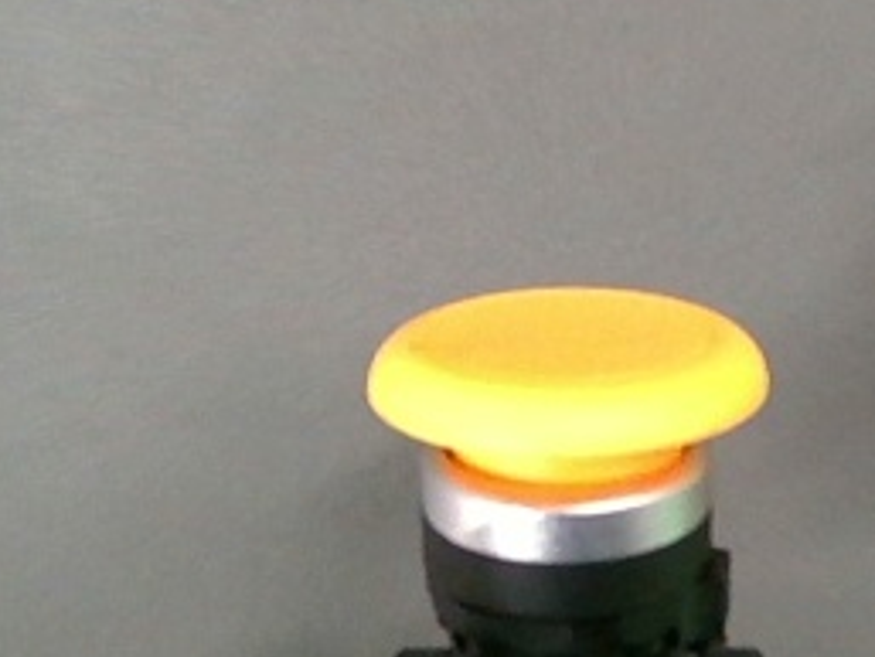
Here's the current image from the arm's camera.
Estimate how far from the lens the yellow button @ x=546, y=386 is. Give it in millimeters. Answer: 121 mm.
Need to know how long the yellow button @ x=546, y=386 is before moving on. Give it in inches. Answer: 1.5 in.
